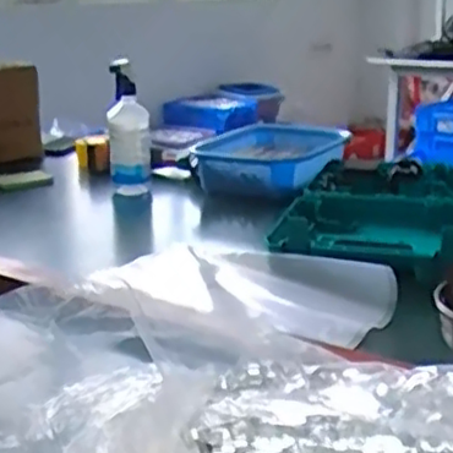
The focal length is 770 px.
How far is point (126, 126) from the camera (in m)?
1.181
